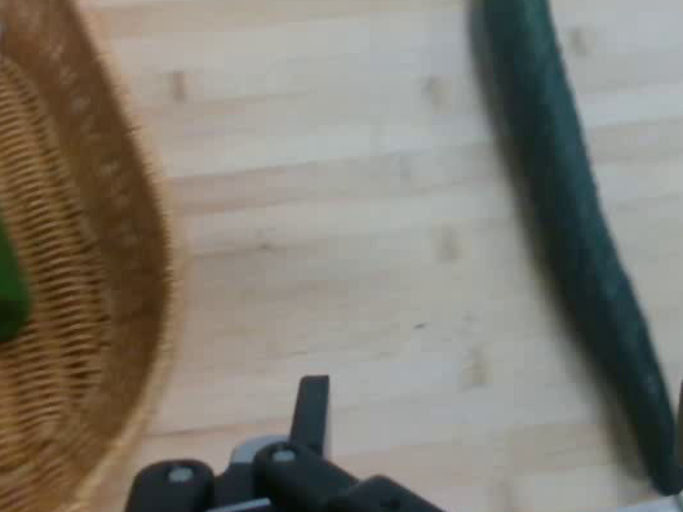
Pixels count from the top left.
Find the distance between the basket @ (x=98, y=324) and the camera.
415 mm
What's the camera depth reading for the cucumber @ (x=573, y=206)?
415 mm
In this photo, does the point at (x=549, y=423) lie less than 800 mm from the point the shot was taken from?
Yes
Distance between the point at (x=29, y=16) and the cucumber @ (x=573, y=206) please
310 mm
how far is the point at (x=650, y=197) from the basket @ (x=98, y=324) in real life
319 mm
